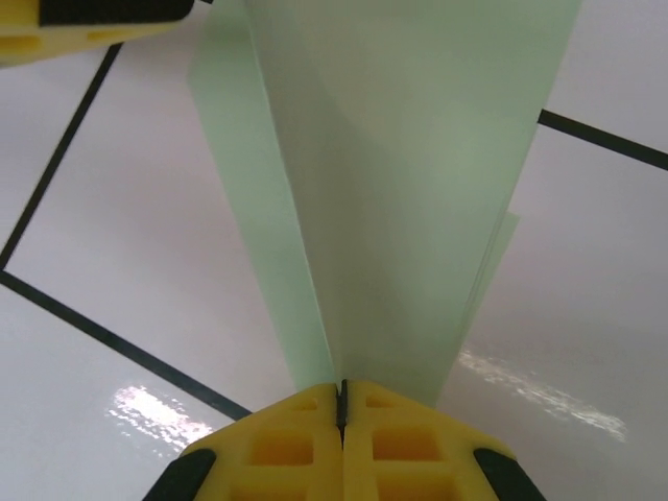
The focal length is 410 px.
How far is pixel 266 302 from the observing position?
106mm

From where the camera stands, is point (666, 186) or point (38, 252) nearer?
point (666, 186)

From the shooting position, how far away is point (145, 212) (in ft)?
0.376

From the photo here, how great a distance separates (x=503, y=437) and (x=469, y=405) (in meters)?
0.010

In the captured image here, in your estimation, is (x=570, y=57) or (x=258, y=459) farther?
(x=570, y=57)

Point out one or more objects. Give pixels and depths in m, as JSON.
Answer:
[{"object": "paper", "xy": [418, 156], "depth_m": 0.104}]

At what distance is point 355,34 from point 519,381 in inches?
3.84

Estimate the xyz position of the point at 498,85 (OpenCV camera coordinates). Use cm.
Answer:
(4.2, -4.3, 10.4)

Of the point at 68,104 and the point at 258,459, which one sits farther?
the point at 68,104

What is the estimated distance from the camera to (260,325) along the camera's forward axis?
4.17 inches

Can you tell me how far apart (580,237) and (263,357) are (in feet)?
0.271

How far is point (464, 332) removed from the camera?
0.098 m

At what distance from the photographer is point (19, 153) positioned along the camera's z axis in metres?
0.123

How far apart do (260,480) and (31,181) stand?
115 millimetres

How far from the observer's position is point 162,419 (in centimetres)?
10.6

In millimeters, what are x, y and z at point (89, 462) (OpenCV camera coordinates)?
(-64, 55, 108)

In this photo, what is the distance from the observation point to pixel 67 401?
0.363ft

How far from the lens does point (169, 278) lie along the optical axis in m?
0.111
